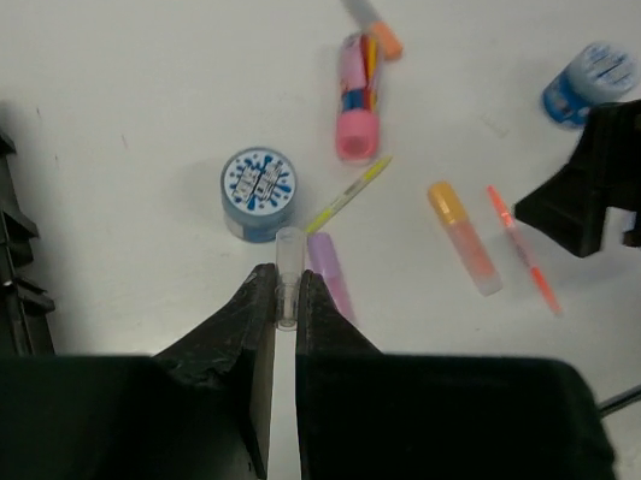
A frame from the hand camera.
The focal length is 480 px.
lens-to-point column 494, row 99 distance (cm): 53.2
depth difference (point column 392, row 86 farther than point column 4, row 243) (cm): 18.5
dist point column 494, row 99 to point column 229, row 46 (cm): 30.1
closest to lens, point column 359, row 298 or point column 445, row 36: point column 359, row 298
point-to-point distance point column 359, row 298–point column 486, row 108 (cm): 26.5
